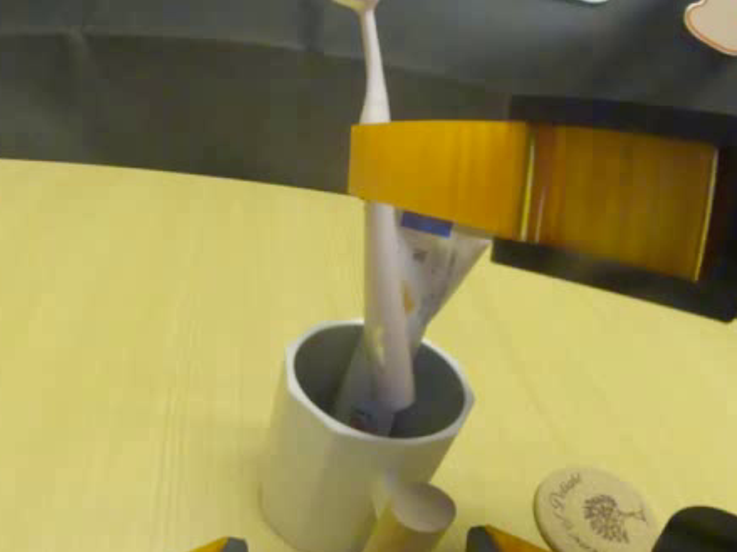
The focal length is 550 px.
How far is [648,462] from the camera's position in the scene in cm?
37.3

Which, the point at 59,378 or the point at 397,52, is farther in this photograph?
the point at 397,52

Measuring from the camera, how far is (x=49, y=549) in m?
0.193

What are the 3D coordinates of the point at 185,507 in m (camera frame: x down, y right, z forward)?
(0.137, -0.096, 0.245)

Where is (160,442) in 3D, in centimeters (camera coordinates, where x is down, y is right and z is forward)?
(10.8, -12.1, 28.1)

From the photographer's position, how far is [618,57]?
66.7 centimetres

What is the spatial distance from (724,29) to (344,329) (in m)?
0.777

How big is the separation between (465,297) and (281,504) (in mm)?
352

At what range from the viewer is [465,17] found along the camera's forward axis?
2.184ft

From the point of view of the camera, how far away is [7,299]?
0.352m

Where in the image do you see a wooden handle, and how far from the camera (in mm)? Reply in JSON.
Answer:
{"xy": [388, 549], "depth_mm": 172}

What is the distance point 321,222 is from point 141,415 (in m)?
0.384

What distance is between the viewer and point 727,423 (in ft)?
1.464

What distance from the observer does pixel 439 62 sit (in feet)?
2.296

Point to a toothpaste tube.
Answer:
[447,265]

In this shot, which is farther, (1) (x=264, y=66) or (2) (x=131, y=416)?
(1) (x=264, y=66)

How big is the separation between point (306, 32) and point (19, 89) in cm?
43.8

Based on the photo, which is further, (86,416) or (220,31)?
(220,31)

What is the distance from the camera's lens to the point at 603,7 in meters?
0.637

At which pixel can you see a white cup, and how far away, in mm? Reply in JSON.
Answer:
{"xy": [336, 468], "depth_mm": 206}

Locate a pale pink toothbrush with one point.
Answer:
(375, 292)

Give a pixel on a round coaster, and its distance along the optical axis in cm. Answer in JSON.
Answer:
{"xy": [593, 520], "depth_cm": 30.4}
